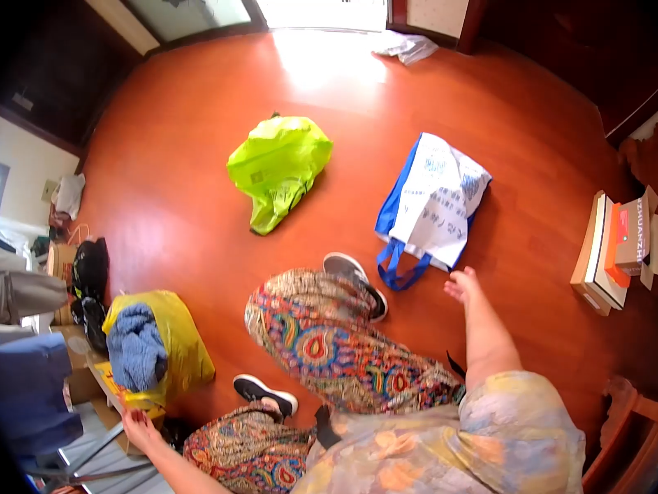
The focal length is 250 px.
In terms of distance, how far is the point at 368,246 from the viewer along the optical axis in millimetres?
727

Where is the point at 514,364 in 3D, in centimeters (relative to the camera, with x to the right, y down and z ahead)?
(24.8, 15.8, 24.6)

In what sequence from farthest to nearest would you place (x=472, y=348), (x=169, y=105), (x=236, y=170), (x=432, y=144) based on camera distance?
1. (x=169, y=105)
2. (x=236, y=170)
3. (x=432, y=144)
4. (x=472, y=348)

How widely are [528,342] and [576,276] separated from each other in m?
0.292

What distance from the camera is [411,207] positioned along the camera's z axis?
0.670 metres

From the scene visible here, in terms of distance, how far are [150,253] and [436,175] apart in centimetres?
113.1

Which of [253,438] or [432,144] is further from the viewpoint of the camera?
[432,144]

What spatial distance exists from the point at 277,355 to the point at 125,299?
53.3 cm

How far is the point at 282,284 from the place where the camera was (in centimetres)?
36.0

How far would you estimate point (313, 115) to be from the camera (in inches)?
34.90

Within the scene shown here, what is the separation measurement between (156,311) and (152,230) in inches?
19.15

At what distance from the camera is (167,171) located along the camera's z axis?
0.887 meters

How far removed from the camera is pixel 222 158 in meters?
0.836

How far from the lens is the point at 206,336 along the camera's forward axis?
2.634 feet

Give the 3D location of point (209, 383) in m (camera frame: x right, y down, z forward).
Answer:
(-0.459, 0.501, 0.767)

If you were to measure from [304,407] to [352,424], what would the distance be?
48.7 cm

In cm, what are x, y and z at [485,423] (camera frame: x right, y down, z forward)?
(12.6, 14.4, 13.9)

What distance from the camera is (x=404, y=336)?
0.654m

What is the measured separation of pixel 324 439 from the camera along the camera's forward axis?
30.6 centimetres

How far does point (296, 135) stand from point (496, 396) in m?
0.783

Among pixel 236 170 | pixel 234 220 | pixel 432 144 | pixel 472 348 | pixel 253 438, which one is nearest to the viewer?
pixel 472 348

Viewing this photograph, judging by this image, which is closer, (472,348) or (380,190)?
(472,348)
